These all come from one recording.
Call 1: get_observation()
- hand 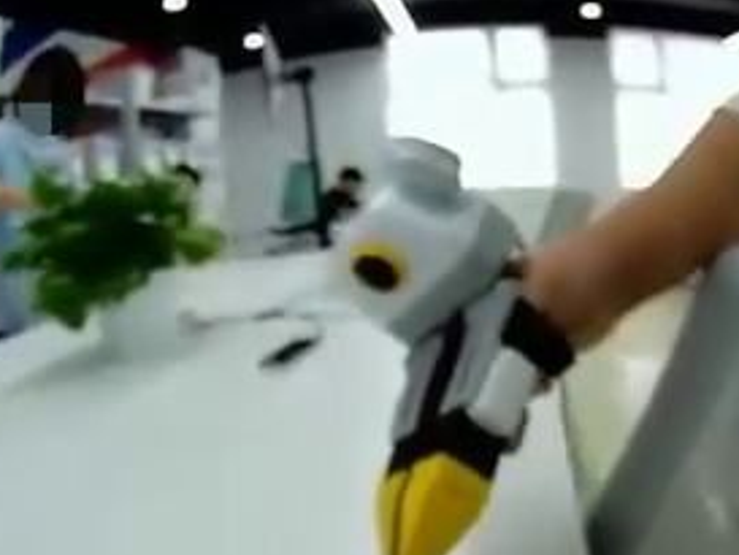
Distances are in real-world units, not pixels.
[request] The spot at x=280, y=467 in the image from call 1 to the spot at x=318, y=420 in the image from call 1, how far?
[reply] 9.5 cm
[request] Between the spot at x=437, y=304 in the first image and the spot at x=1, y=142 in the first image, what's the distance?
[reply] 170.1 cm
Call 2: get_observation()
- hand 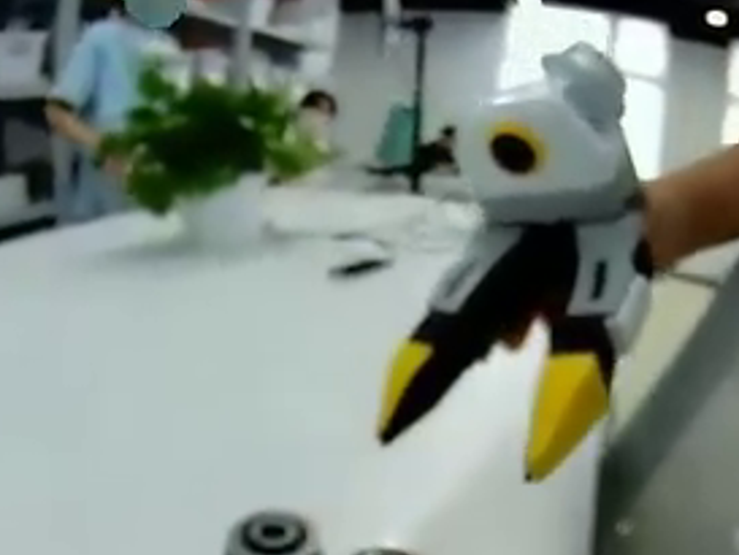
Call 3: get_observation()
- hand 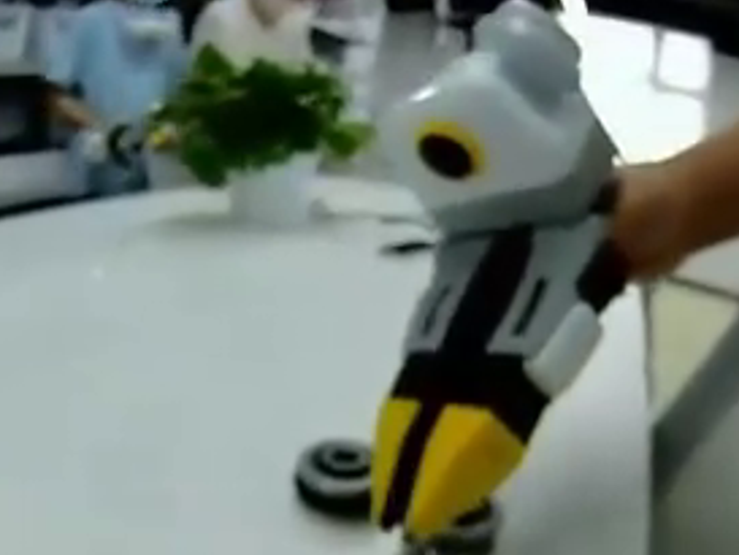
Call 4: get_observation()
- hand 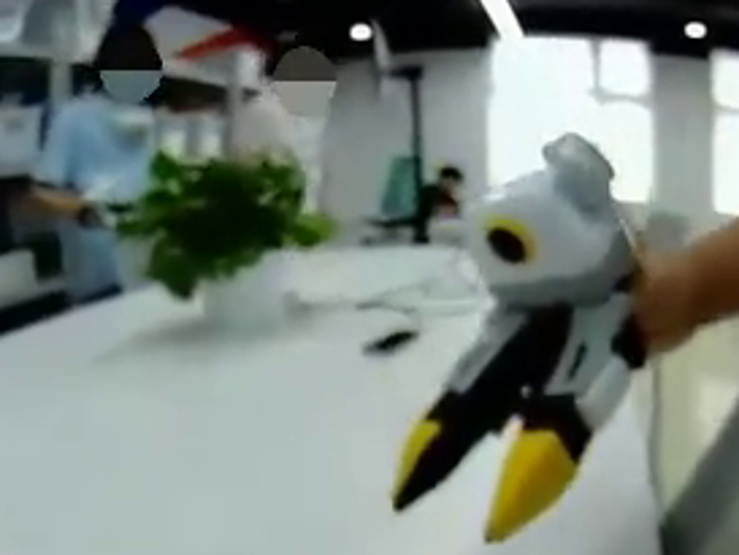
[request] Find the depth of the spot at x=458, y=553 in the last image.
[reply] 32.7 cm
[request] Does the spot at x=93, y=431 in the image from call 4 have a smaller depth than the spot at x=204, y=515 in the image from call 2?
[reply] no
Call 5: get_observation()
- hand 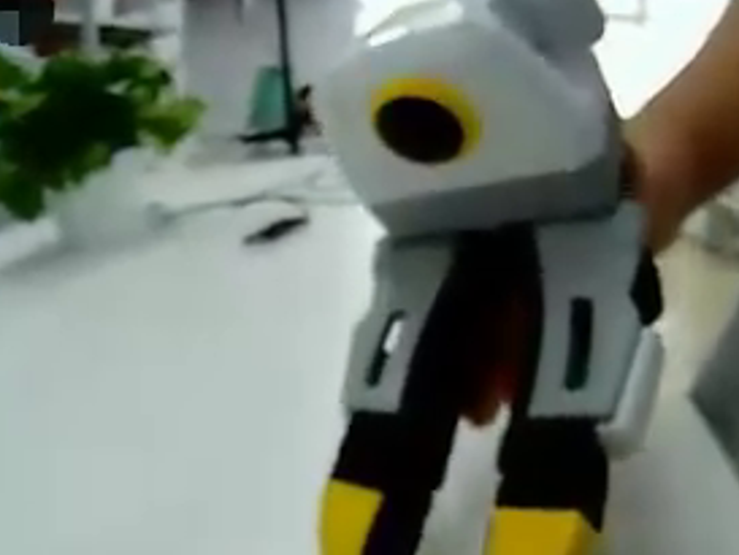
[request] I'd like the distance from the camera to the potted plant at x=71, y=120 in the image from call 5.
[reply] 66.0 cm
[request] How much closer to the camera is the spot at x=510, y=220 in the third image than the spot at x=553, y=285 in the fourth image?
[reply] 5.4 cm
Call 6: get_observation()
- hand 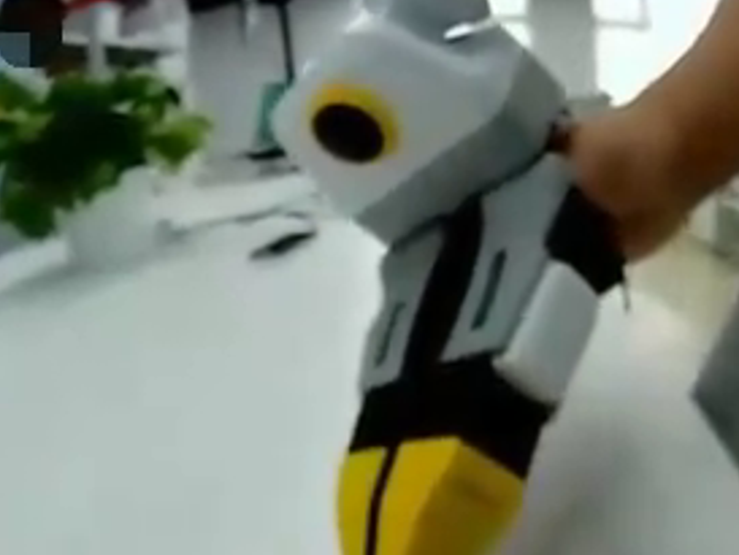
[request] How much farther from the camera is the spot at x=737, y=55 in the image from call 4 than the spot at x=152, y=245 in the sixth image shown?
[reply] 346.3 cm
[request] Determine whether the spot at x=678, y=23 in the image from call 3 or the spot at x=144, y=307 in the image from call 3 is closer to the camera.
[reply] the spot at x=144, y=307 in the image from call 3
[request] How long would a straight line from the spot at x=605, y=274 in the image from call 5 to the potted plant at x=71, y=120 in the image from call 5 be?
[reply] 71.1 cm
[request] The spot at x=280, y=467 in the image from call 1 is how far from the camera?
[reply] 44.6 cm
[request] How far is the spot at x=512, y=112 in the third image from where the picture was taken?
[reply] 19.2 cm
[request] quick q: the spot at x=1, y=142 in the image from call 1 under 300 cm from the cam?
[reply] yes
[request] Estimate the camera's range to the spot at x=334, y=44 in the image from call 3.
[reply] 442.4 cm
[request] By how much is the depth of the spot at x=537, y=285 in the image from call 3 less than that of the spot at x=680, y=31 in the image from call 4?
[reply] 425.6 cm
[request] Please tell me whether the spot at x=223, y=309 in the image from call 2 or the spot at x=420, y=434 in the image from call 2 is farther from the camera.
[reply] the spot at x=223, y=309 in the image from call 2
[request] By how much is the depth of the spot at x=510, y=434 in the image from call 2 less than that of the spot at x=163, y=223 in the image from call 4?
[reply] 49.2 cm
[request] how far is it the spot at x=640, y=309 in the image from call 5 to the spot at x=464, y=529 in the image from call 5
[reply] 10.0 cm
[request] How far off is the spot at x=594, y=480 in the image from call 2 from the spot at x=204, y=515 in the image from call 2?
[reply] 23.2 cm
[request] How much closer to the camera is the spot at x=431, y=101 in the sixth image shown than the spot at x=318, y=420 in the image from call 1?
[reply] 37.9 cm
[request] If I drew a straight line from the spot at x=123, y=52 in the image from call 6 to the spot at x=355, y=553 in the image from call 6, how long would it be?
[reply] 420.4 cm
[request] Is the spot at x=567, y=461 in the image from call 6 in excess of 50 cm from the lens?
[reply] no
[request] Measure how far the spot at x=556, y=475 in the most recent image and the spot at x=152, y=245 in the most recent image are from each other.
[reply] 73.8 cm
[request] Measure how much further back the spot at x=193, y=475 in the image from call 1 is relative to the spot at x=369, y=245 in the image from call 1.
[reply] 17.9 cm
